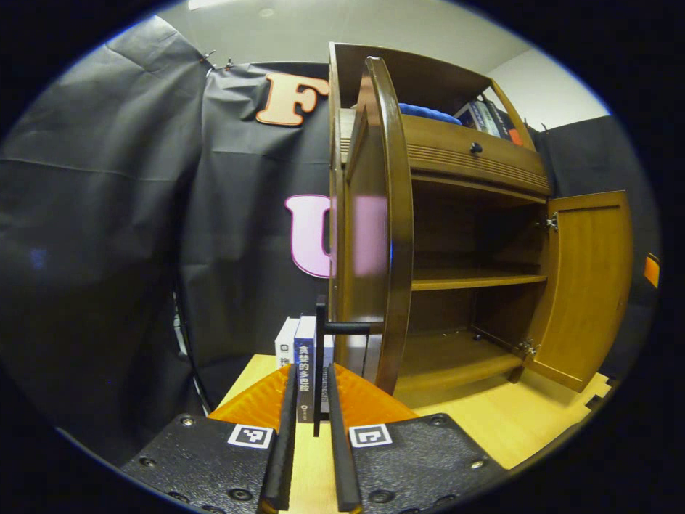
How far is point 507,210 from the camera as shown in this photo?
1.814 ft

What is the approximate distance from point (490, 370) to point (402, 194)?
24.28 inches

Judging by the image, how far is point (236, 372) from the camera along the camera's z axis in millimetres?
611

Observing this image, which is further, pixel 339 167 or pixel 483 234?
pixel 483 234

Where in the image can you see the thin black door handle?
(320, 351)

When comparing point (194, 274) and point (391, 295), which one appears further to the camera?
point (194, 274)

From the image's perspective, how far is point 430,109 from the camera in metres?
0.40

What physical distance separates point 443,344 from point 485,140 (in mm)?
681

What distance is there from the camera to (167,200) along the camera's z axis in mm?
390

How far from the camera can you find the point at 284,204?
0.72 metres

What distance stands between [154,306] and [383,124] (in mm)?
554

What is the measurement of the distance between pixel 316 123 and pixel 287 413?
91.7 centimetres

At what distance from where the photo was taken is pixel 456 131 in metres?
0.37

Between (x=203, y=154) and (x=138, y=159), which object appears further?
(x=203, y=154)

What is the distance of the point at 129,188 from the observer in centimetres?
28.3

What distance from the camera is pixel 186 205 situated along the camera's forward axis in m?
0.47

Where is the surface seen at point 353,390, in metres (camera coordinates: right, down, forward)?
(0.008, 0.079, 0.103)

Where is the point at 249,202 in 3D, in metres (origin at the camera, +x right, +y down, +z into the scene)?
(-0.261, -0.181, 0.609)
